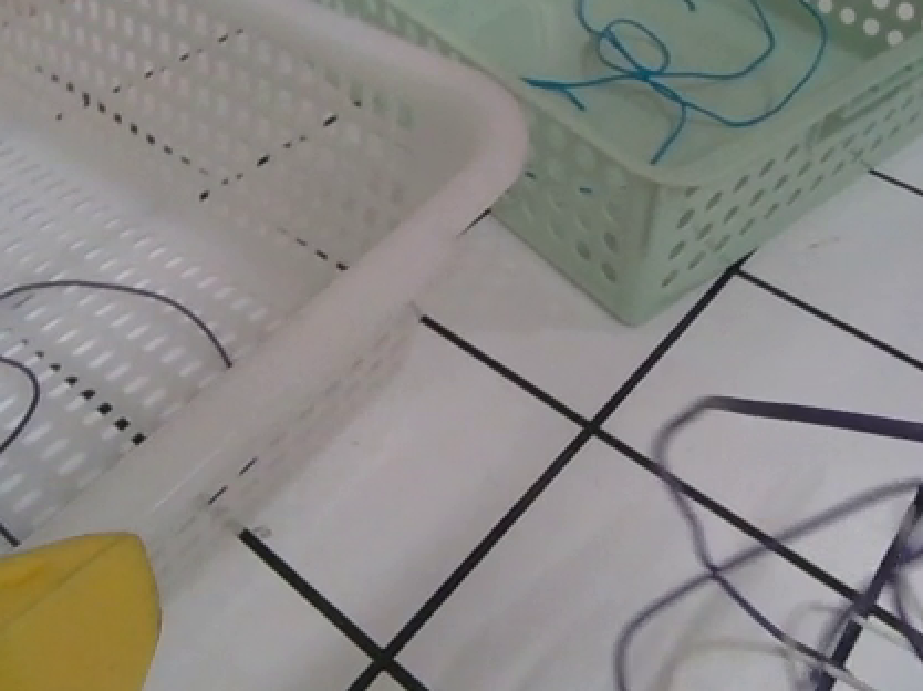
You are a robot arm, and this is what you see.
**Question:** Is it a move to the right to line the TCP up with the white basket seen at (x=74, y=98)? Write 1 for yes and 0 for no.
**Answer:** 0

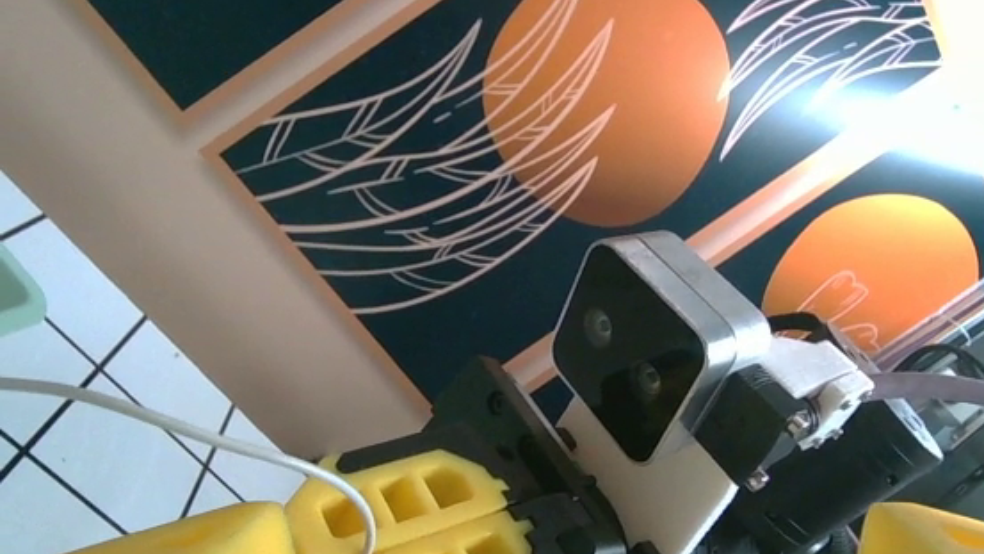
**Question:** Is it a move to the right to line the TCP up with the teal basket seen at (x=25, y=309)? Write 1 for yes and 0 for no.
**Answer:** 0

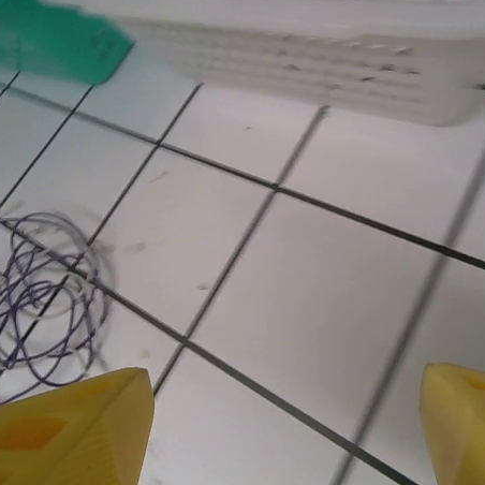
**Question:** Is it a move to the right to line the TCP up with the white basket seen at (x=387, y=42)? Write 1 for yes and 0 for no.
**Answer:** 1

